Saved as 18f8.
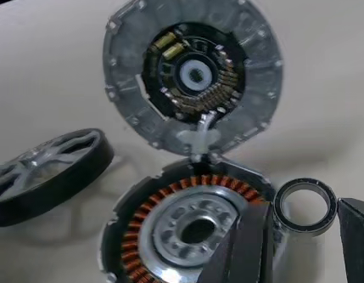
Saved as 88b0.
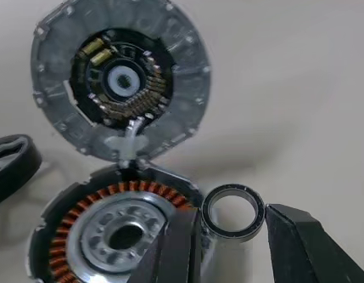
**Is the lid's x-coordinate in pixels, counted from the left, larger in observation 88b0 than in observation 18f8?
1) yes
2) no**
2)

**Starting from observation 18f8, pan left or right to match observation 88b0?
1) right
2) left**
1)

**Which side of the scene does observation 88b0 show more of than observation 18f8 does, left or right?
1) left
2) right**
2)

